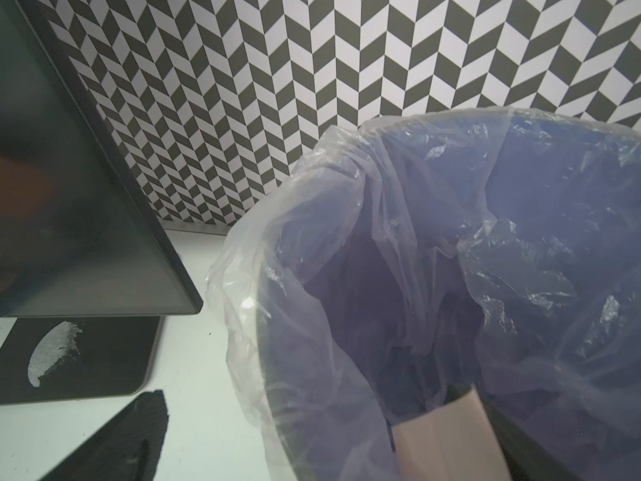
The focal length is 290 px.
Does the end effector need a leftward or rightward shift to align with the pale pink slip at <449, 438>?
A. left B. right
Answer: B.
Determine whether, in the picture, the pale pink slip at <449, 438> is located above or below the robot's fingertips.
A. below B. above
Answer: A.
